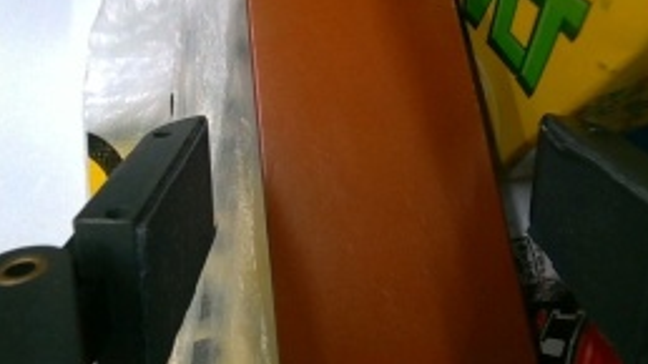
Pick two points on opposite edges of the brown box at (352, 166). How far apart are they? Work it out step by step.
Actual span: about 4.6 cm
Endpoints: (261, 175), (491, 153)
Span in pixels = sqrt((491 - 261)^2 + (175 - 153)^2) = 231 px
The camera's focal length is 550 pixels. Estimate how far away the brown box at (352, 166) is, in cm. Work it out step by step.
Depth = focal length * actual span / span in pixels = 550 * 4.6 / 231 = 11.0 cm
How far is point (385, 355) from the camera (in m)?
0.099
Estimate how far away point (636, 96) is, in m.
0.099
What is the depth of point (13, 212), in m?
0.170
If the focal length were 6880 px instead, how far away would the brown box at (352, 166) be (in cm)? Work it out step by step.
Depth = focal length * actual span / span in pixels = 6880 * 4.6 / 231 = 137.0 cm
